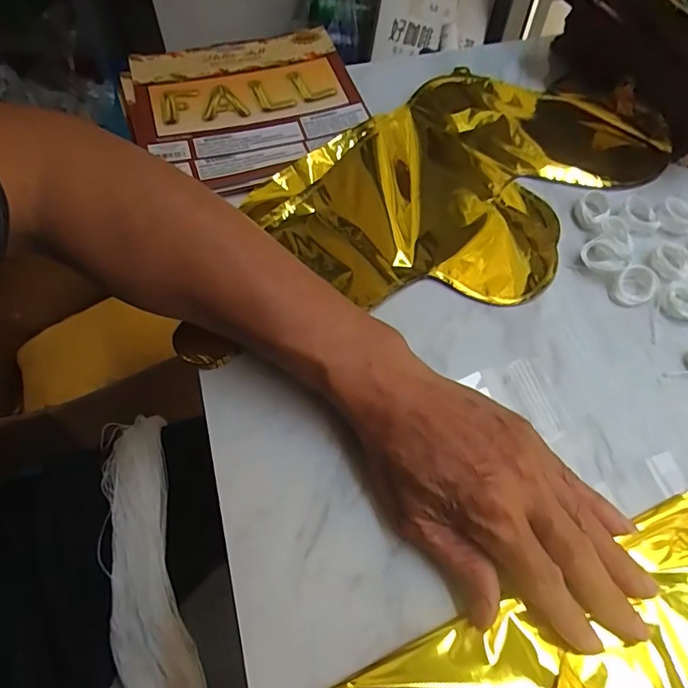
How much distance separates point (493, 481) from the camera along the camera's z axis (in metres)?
0.246

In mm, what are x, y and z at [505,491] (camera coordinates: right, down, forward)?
(79, 72, 246)

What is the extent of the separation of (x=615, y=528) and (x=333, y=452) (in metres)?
0.164

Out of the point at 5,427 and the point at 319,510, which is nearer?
the point at 319,510

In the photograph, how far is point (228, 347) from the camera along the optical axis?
0.329 m

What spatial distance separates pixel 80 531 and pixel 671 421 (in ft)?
1.498

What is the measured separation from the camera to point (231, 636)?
0.493 m

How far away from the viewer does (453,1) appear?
2.776 feet

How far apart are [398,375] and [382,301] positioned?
90 millimetres

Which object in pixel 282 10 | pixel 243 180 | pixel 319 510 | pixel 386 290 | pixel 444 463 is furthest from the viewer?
pixel 282 10

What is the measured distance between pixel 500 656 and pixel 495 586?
0.036 meters

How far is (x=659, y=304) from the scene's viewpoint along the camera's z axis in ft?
1.176

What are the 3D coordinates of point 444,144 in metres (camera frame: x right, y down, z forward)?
(0.091, -0.180, 0.454)

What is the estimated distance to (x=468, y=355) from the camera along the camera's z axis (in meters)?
0.343

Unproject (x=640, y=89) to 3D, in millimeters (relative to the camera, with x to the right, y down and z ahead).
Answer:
(257, -221, 436)

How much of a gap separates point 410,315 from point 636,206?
0.213 m

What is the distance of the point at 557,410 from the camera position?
32.4 centimetres

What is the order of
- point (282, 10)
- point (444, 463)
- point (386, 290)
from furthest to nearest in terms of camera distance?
1. point (282, 10)
2. point (386, 290)
3. point (444, 463)

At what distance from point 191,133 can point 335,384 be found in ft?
0.901

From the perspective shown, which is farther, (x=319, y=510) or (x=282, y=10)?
(x=282, y=10)

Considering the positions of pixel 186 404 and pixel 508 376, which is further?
pixel 186 404

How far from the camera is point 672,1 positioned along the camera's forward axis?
38.1 cm

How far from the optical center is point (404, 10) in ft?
2.657
